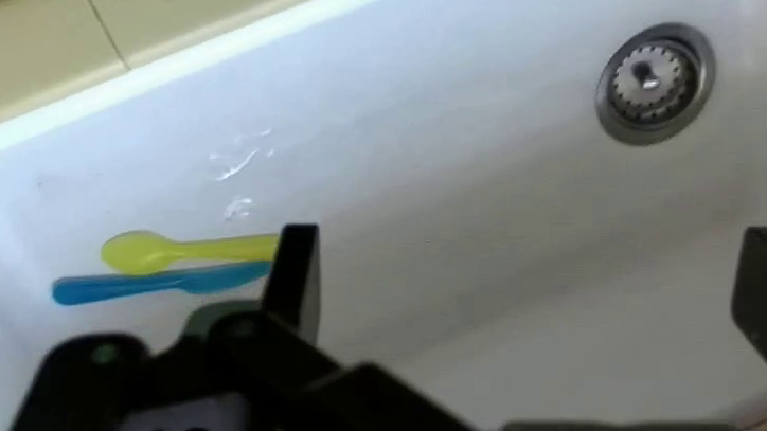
If x increases rightward in the image, is the image x of the yellow spoon at (139,253) minus the image x of the drain at (656,78) positive or negative?
Negative
For someone facing the camera, would it be right to tell them the yellow spoon at (139,253) is on their left compared to the drain at (656,78)?
No
Using screen coordinates where y increases downward, is the dy needed to move a cursor from the yellow spoon at (139,253) to the drain at (656,78) positive or negative?
Negative
